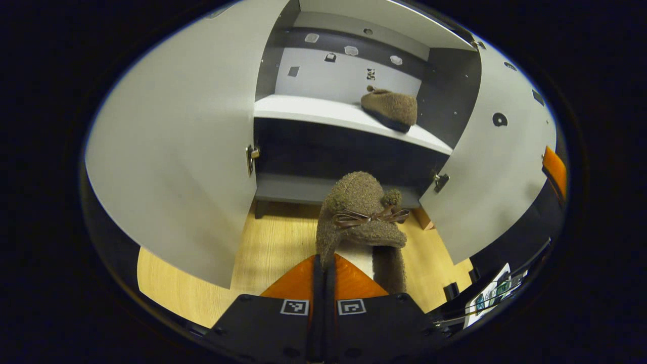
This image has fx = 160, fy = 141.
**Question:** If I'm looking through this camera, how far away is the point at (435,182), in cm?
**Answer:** 38.0 centimetres or so.

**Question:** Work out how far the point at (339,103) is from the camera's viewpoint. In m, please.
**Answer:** 0.437 metres.

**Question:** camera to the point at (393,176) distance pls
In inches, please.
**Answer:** Roughly 20.6 inches from the viewpoint.

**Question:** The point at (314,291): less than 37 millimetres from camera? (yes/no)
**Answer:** no

